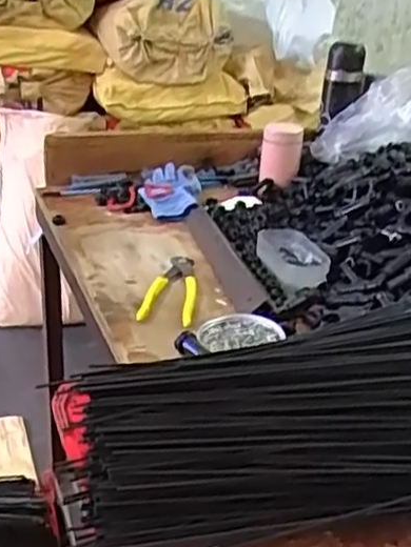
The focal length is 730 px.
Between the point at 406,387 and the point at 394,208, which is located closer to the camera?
the point at 406,387

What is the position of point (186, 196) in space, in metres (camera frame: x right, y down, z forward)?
(-0.030, -0.116, 1.096)

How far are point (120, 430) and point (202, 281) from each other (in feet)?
1.365

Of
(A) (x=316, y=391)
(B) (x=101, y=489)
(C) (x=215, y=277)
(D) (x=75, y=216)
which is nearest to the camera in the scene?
(B) (x=101, y=489)

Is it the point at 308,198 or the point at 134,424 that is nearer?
the point at 134,424

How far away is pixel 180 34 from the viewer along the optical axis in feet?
7.199

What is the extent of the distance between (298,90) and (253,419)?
1.875m

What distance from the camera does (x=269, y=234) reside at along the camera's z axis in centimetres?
98.4

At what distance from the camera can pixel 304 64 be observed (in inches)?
85.60

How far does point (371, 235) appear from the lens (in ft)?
2.969

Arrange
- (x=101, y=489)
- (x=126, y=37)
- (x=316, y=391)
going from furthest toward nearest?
(x=126, y=37)
(x=316, y=391)
(x=101, y=489)

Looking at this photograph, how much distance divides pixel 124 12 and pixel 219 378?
1750 mm

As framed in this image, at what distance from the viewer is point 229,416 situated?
0.521 metres

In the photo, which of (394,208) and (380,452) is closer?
(380,452)

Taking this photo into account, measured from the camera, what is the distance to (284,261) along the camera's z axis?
0.910m

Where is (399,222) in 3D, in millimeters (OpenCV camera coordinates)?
(237, -62, 900)

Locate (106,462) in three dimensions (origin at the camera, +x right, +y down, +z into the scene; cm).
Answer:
(-6.8, 13.1, 49.8)

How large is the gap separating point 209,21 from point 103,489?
6.118ft

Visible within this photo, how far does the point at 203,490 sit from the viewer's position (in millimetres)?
496

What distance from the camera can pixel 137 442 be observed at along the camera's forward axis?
19.78 inches

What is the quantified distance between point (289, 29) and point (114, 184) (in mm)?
1112

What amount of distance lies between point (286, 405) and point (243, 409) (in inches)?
1.25

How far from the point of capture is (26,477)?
1529 millimetres
